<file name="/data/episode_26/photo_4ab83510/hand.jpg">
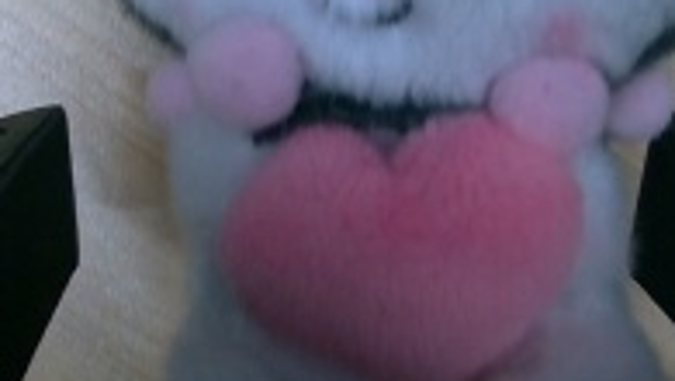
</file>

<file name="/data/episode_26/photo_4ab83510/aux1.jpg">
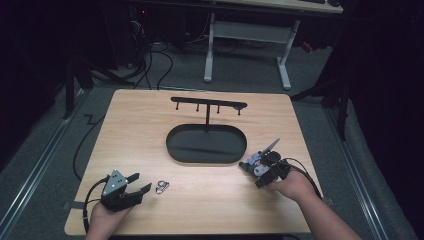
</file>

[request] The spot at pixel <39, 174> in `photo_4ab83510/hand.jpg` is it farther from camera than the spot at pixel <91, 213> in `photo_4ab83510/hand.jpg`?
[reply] no
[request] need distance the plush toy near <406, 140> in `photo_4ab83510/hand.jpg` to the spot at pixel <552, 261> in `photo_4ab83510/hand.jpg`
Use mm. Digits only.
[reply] 19
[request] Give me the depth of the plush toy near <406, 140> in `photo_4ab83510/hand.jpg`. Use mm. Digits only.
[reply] 78
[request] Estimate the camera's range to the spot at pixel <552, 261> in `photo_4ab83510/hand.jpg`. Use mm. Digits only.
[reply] 78
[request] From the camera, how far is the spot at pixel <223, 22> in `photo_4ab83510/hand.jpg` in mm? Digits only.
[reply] 75
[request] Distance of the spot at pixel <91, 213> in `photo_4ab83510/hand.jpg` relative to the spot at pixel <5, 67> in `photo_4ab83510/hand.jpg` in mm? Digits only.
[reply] 26
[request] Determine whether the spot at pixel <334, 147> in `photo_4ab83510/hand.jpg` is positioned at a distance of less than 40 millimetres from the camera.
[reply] no
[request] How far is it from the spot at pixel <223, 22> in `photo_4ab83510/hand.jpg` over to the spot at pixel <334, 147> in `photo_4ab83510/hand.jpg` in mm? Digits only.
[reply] 17
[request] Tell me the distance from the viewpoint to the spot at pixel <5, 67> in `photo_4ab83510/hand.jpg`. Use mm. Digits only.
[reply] 109
